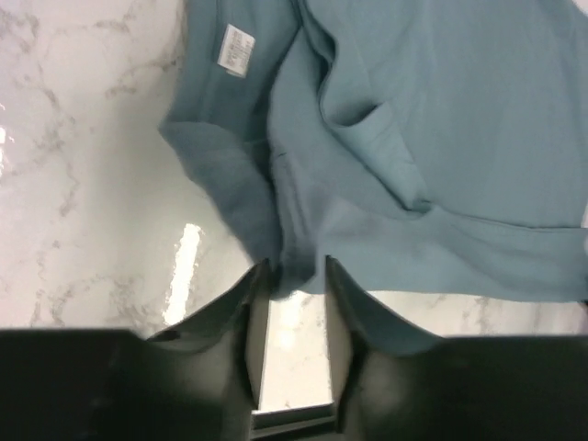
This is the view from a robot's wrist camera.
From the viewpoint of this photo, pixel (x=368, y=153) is 279 mm away.
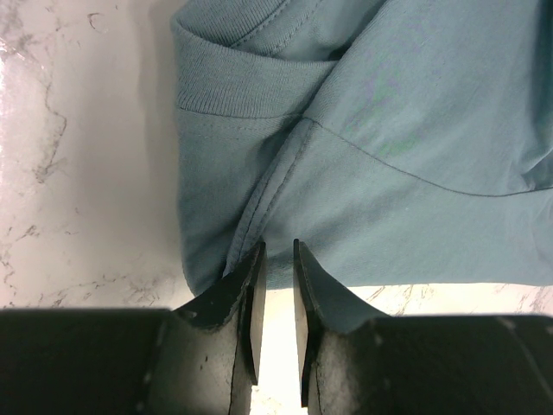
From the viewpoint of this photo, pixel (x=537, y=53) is 200 mm away.
